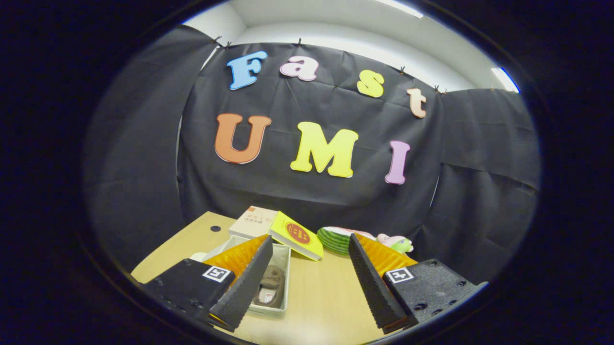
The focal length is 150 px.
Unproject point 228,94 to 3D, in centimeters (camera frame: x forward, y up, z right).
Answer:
(72.5, 56.7, -51.6)

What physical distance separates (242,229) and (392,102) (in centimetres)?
114.5

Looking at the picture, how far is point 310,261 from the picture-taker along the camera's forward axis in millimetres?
539

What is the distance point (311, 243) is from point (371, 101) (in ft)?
3.07

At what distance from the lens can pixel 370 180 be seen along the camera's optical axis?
33.26 inches

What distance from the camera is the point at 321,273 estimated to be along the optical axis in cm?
47.1

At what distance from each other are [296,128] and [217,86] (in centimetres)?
66.3

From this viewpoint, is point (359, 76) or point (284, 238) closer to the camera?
point (284, 238)

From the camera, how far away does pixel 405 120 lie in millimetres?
815

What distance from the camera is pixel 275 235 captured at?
1.674 ft

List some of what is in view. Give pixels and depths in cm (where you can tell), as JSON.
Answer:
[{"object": "light wooden desk", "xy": [321, 297]}, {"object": "storage box", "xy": [283, 278]}, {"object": "green striped plush", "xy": [336, 239], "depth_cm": 59.6}]

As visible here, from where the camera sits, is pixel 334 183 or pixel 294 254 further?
pixel 334 183

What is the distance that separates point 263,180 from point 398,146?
82.7 cm

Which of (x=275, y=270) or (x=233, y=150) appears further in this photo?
(x=233, y=150)

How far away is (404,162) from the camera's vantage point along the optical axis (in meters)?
0.84

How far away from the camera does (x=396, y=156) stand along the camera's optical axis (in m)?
0.83

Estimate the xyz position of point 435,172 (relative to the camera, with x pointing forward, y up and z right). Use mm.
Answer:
(860, 14, 908)

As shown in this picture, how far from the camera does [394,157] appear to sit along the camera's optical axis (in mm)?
833
